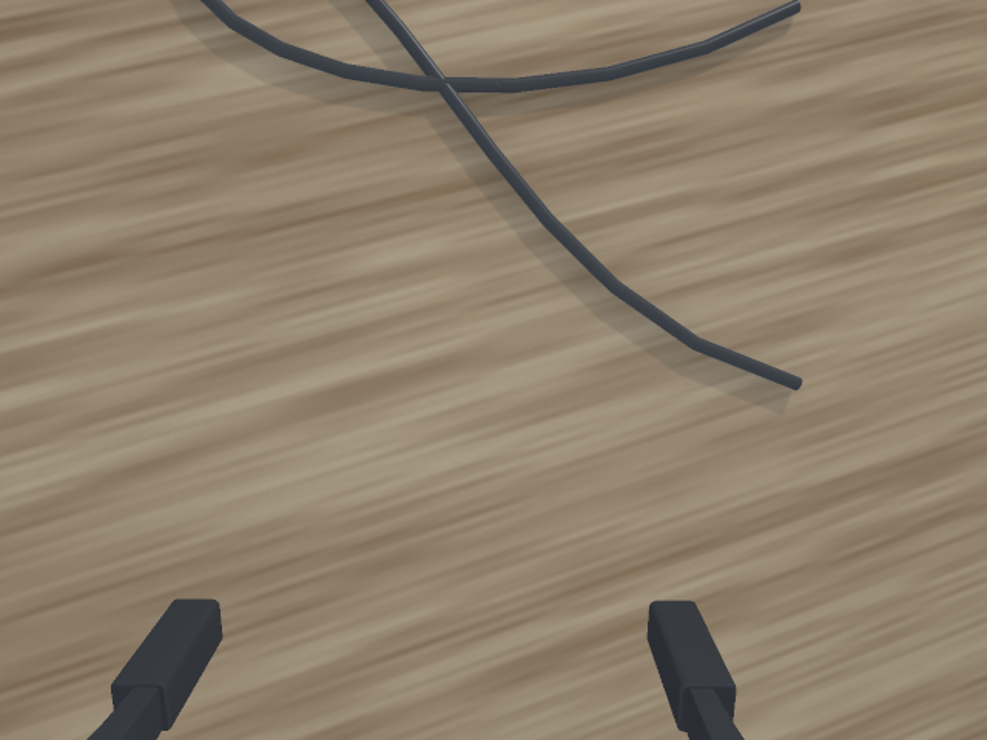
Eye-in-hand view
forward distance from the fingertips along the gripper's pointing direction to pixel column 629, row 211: 7.4cm.
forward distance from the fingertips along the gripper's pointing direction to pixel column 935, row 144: 9.4cm.
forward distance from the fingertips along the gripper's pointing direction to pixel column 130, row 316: 4.6cm.
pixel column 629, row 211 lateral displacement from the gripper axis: 4.9cm right.
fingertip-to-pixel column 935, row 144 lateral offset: 14.1cm right.
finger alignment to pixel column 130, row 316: 7.5cm left; 5.3cm up.
